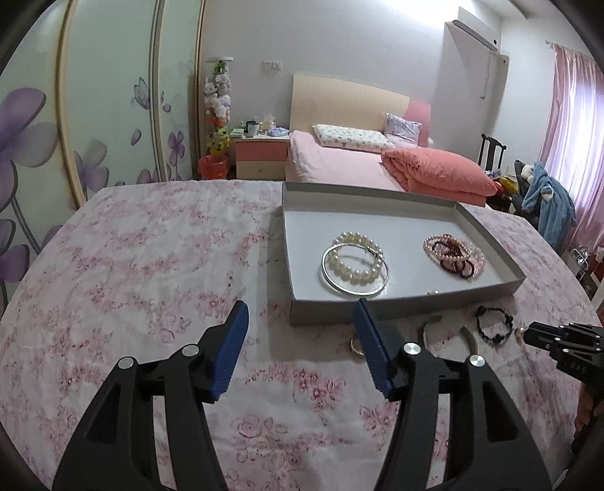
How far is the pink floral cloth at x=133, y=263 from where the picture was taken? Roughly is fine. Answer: 21 centimetres
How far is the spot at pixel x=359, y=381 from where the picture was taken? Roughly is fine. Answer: 15 centimetres
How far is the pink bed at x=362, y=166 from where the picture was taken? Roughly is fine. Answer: 146 centimetres
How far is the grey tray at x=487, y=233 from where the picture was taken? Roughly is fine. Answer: 29 centimetres
